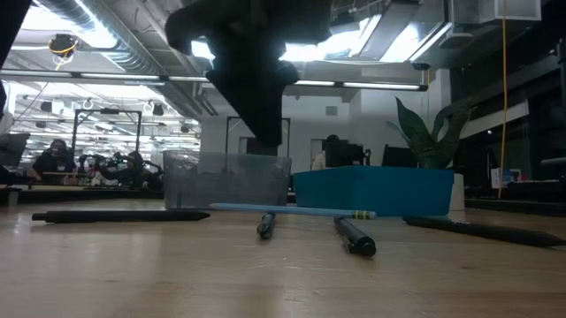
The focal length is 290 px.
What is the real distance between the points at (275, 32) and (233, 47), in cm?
7.3
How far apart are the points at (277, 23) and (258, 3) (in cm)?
2.2
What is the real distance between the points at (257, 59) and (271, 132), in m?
0.061
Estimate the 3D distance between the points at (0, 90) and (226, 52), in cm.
35.5
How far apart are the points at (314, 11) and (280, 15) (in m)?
0.028
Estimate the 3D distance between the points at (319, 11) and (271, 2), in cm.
4.2
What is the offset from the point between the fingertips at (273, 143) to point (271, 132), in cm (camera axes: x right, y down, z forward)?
-0.2, -0.9, -1.6
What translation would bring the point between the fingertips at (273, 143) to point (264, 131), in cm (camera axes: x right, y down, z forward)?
-0.7, -1.0, -1.5
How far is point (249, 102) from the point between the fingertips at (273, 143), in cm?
4.5
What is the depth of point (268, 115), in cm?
25.1
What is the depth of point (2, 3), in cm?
35.6
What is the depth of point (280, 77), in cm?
28.6
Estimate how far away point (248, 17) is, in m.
0.186
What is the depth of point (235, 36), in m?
0.231
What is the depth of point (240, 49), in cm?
23.0
